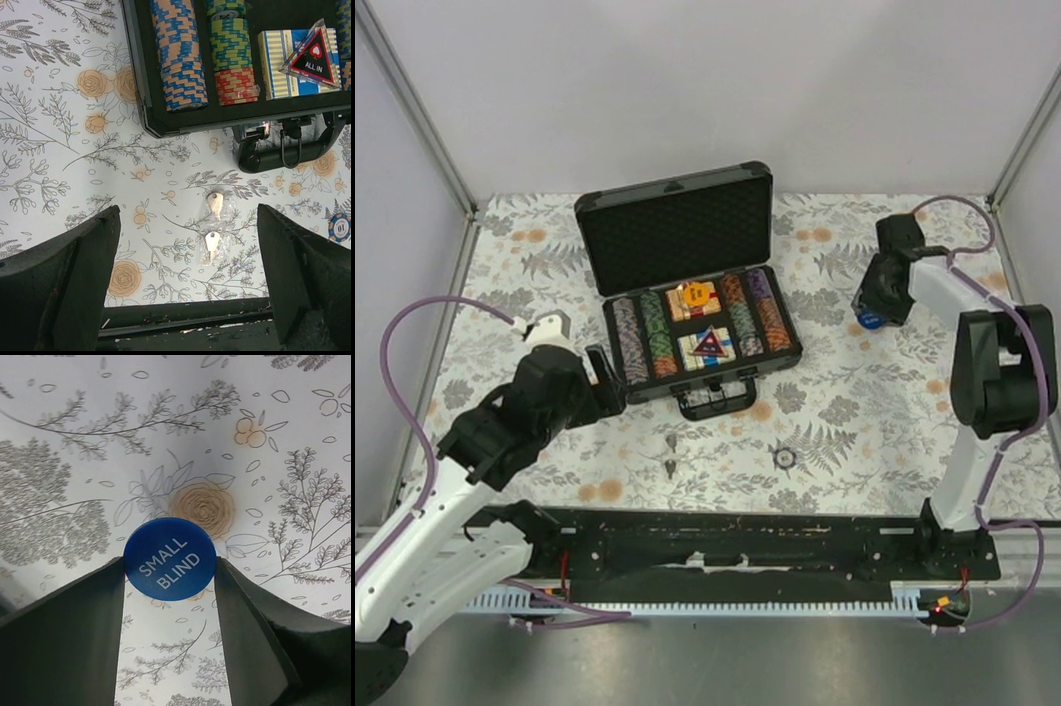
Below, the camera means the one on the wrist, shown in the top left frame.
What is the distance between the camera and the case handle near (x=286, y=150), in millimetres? 327 millimetres
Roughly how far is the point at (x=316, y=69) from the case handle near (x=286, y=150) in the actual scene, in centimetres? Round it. 9 centimetres
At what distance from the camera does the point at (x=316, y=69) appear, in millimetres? 278 millimetres
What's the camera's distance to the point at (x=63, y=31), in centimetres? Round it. 28 centimetres
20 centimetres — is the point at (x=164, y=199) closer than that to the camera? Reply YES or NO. NO
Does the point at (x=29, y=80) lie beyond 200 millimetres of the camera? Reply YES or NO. YES
